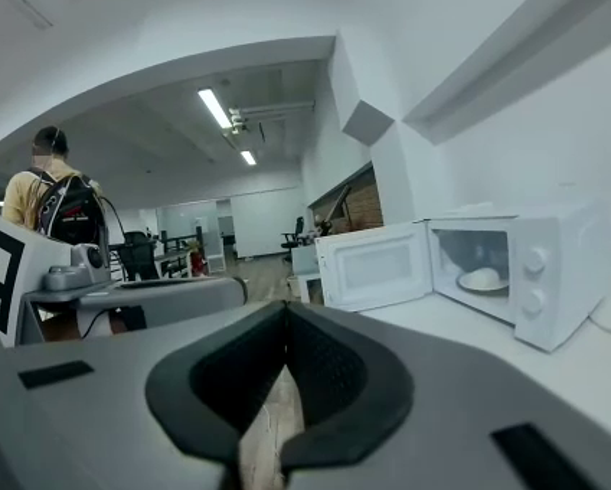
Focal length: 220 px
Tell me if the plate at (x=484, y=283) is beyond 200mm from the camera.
yes
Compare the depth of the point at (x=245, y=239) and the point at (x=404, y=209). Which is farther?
the point at (x=245, y=239)
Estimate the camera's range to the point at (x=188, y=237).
~4374mm
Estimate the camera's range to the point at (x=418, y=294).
~682mm
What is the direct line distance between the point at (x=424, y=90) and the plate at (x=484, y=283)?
~734mm
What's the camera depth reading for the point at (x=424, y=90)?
~677mm
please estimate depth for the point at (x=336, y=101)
~1253mm
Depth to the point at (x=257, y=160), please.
~4477mm
